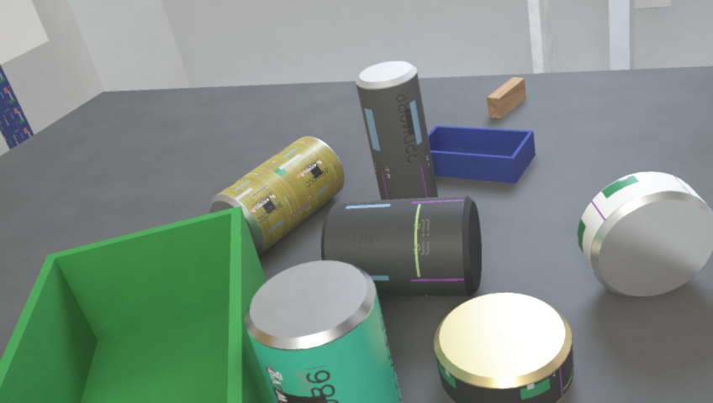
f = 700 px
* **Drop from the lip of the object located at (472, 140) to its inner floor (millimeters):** 23
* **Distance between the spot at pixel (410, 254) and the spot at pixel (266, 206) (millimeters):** 166
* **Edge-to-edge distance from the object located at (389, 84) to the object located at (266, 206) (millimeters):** 38
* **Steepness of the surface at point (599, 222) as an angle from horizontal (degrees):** 54
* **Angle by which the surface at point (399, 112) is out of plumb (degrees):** 0
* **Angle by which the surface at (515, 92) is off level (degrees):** 89
